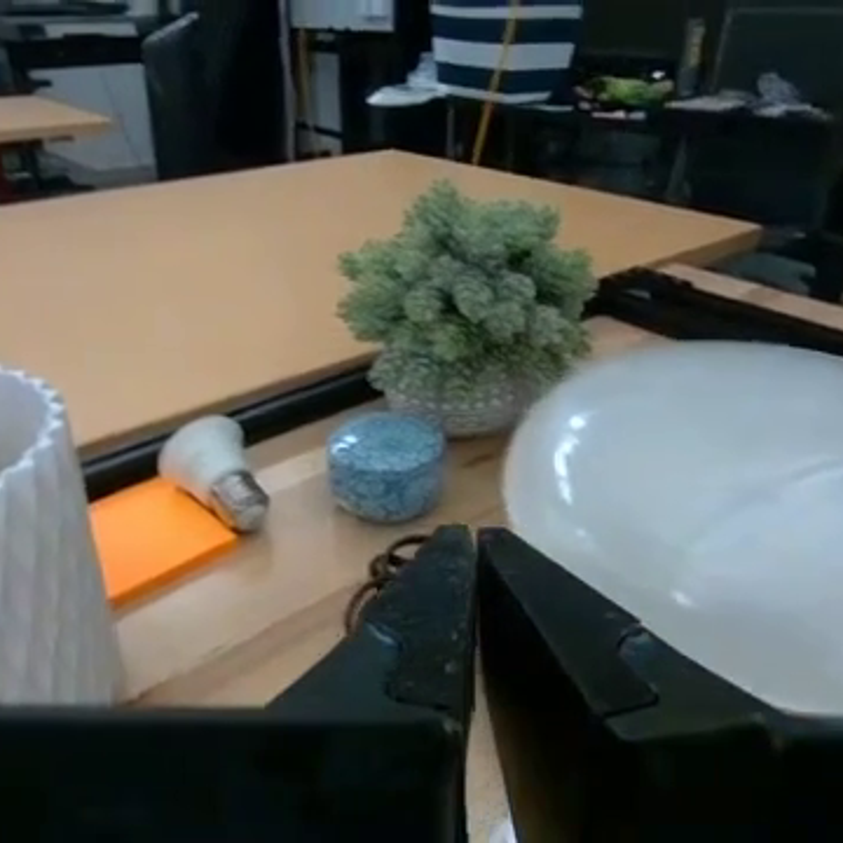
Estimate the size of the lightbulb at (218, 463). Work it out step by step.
True span ≈ 6.1 cm
Opposite edges: (176, 432), (268, 501)
Apparent span = √((268 - 176)² + (501 - 432)²) = 115 px
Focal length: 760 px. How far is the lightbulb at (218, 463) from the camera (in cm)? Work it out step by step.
Depth = focal length × true span / apparent span = 760 × 6.1 / 115 = 40.3 cm
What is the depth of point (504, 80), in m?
2.243
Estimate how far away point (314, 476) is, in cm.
43.9
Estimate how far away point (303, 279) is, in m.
0.750
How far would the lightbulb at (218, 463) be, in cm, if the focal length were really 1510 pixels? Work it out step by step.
Depth = focal length × true span / apparent span = 1510 × 6.1 / 115 = 80.1 cm
